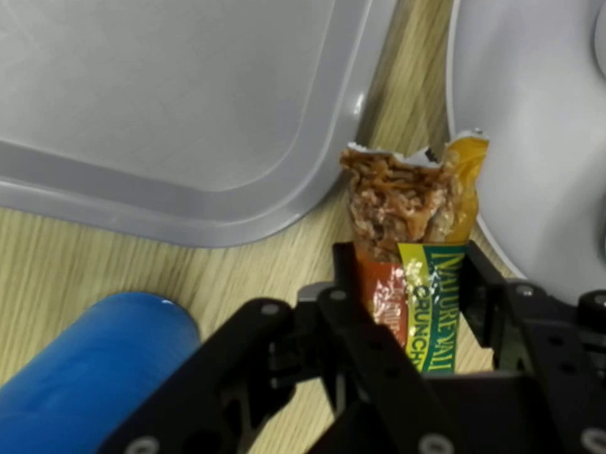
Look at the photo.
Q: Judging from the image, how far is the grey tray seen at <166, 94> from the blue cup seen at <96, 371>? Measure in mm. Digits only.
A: 102
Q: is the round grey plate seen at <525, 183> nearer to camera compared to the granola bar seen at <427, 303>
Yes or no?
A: No
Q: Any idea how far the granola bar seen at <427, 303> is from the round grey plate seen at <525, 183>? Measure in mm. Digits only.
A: 88
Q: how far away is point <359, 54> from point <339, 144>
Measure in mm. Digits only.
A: 33
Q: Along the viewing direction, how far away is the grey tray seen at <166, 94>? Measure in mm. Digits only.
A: 179
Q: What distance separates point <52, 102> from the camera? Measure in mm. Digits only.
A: 178
